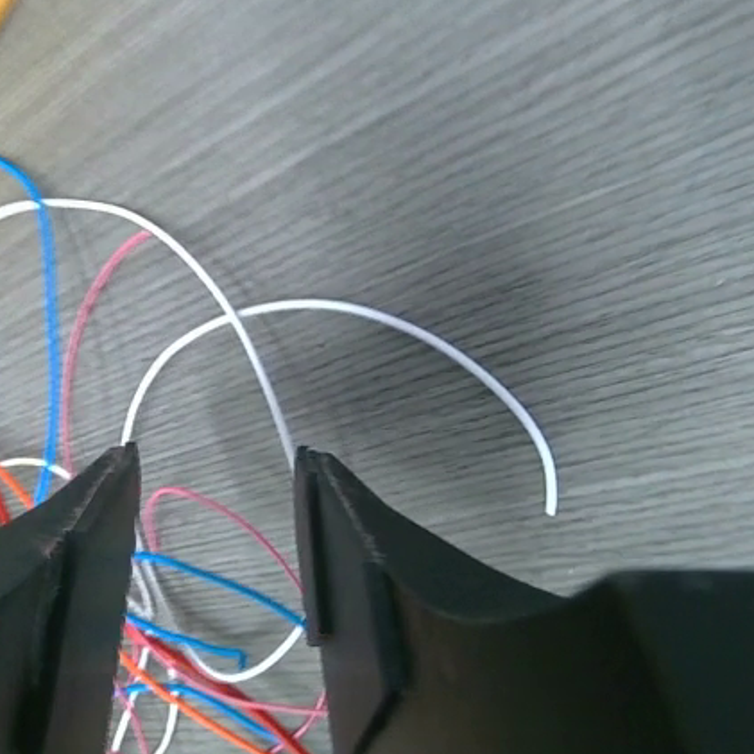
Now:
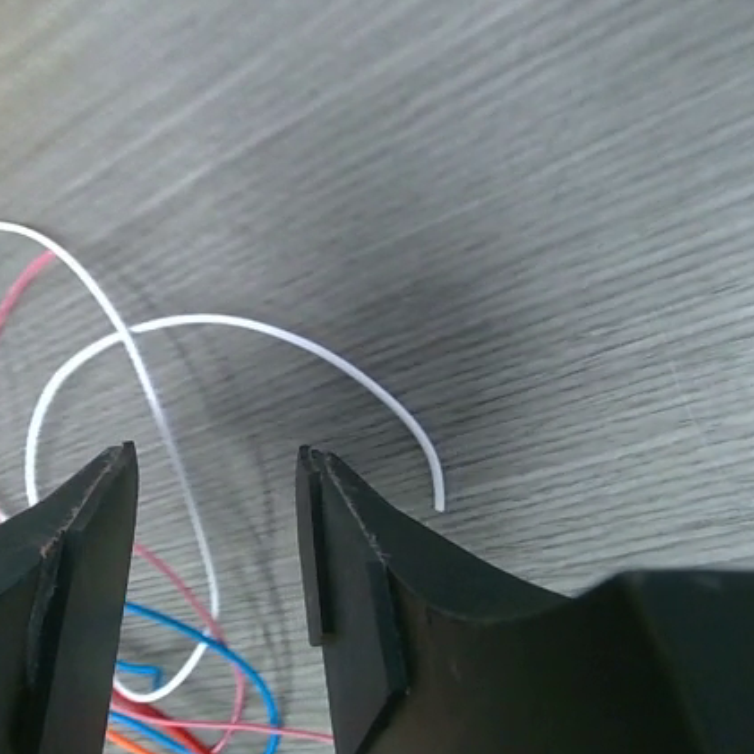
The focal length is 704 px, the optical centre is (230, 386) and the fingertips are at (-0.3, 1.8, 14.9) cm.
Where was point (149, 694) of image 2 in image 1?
[234, 674]
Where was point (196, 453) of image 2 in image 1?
[289, 439]
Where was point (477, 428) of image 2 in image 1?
[588, 427]
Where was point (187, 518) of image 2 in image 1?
[281, 502]
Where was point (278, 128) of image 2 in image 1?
[388, 109]
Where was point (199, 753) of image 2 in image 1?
[280, 736]
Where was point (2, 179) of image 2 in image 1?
[98, 159]
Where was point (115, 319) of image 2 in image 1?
[223, 302]
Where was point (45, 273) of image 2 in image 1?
[138, 253]
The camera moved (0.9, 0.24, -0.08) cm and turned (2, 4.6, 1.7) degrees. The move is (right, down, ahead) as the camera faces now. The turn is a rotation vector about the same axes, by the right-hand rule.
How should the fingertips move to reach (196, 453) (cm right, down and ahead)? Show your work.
Match in image 1: (289, 439)
Lens distortion: small
Without the rotation = (289, 439) rotated by (-2, -4.6, -1.7) degrees = (234, 463)
Shift in x = 234 - 196 = 38 px
Pixels from centre = 234 - 230 = 4 px
Depth = (focal length * move right - pixels from centre * move ahead) / shift = (704 * 0.9 - 4 * (-0.08)) / 38 = (633.6 - (-0.32)) / 38 = 633.92 / 38 = 16.7 cm
Right of the camera = (x - centre x) * depth / focal length = (196 - 230) * 16.7 / 704 = -0.8 cm
Down from the camera = (y - centre y) * depth / focal length = (453 - 386) * 16.7 / 704 = 1.6 cm
From the fingertips = (right, down, depth) - fingertips = (-0.8, 1.6, 16.7) - (-0.3, 1.8, 14.9) = (-0.5, -0.2, 1.8) cm
Would closing now pinch that exact spot? maybe
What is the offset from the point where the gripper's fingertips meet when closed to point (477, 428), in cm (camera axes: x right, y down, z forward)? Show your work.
Match in image 1: (588, 427)
Lens distortion: small
Without the rotation = (588, 427) rotated by (-2, -4.6, -1.7) degrees = (522, 440)
Shift in x = 522 - 477 = 45 px
Pixels from centre = 522 - 230 = 292 px
Depth = (focal length * move right - pixels from centre * move ahead) / shift = (704 * 0.9 - 292 * (-0.08)) / 45 = (633.6 - (-23.36)) / 45 = 656.96 / 45 = 14.6 cm
Right of the camera = (x - centre x) * depth / focal length = (477 - 230) * 14.6 / 704 = 5.1 cm
Down from the camera = (y - centre y) * depth / focal length = (428 - 386) * 14.6 / 704 = 0.9 cm
From the fingertips = (right, down, depth) - fingertips = (5.1, 0.9, 14.6) - (-0.3, 1.8, 14.9) = (5.4, -0.9, -0.3) cm
Would closing now pinch that exact spot? no
